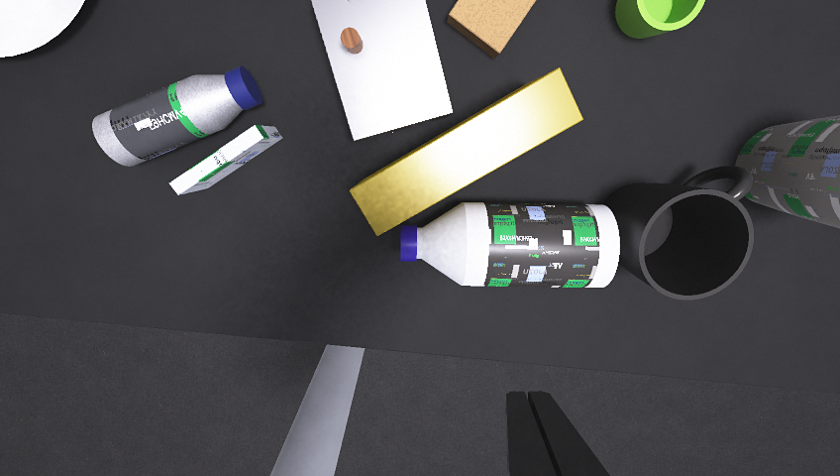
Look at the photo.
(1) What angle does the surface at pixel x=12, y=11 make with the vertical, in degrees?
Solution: 90
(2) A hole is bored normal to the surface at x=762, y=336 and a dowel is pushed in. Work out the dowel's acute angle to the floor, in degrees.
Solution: 90
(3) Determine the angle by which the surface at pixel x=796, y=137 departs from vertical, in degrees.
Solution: 5
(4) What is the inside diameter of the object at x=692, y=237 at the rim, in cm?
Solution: 7
